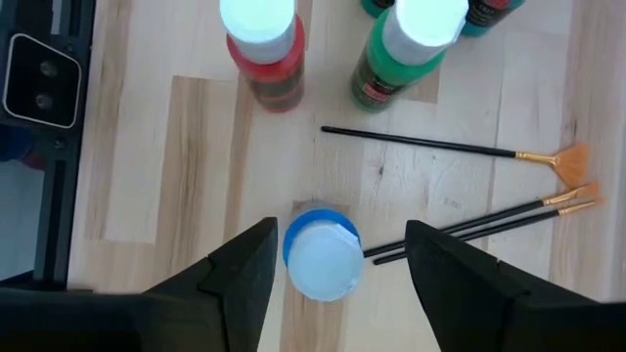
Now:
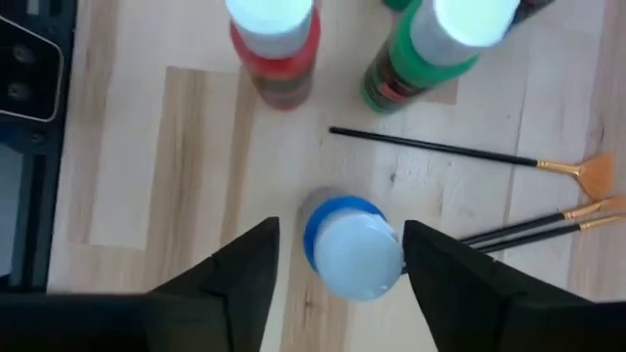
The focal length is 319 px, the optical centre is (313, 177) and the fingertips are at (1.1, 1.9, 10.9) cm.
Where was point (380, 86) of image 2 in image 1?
[363, 86]
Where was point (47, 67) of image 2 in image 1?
[67, 80]
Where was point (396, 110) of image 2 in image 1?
[382, 108]
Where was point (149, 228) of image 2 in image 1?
[158, 224]
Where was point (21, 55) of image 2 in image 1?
[46, 69]
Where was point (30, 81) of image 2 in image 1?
[53, 92]
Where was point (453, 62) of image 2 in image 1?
[419, 61]
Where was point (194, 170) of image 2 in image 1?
[198, 171]
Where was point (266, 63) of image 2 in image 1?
[258, 68]
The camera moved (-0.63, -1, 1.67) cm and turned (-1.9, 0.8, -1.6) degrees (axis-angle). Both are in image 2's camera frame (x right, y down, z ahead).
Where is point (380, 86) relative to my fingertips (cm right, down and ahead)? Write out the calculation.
Match in image 1: (363, 86)
Lens distortion: small
Without the rotation = (363, 86) rotated by (1.9, -0.8, 1.6) degrees = (362, 76)
Shift in x = 362 - 380 = -18 px
Pixels from centre = 362 - 313 = 49 px
Depth = (focal length * move right - pixels from centre * move ahead) / shift = (319 * (-0.63) - 49 * 1.67) / (-18) = (-200.97 - 81.83) / (-18) = -282.8 / (-18) = 15.7 cm
Right of the camera = (x - centre x) * depth / focal length = (380 - 313) * 15.7 / 319 = 3.3 cm
Down from the camera = (y - centre y) * depth / focal length = (86 - 177) * 15.7 / 319 = -4.5 cm
Offset = (right, down, depth) - fingertips = (3.3, -4.5, 15.7) - (1.1, 1.9, 10.9) = (2.2, -6.4, 4.8) cm
If I closed now, would that point be between the fingertips? no
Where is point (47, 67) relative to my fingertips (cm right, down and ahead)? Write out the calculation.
Match in image 1: (67, 80)
Lens distortion: small
Without the rotation = (67, 80) rotated by (1.9, -0.8, 1.6) degrees = (60, 60)
Shift in x = 60 - 47 = 13 px
Pixels from centre = 60 - 313 = -253 px
Depth = (focal length * move right - pixels from centre * move ahead) / shift = (319 * (-0.63) - (-253) * 1.67) / 13 = (-200.97 - (-422.51)) / 13 = 221.54 / 13 = 17.0 cm
Right of the camera = (x - centre x) * depth / focal length = (47 - 313) * 17.0 / 319 = -14.2 cm
Down from the camera = (y - centre y) * depth / focal length = (67 - 177) * 17.0 / 319 = -5.9 cm
Offset = (right, down, depth) - fingertips = (-14.2, -5.9, 17.0) - (1.1, 1.9, 10.9) = (-15.3, -7.8, 6.1) cm
If I closed now, would that point be between the fingertips? no
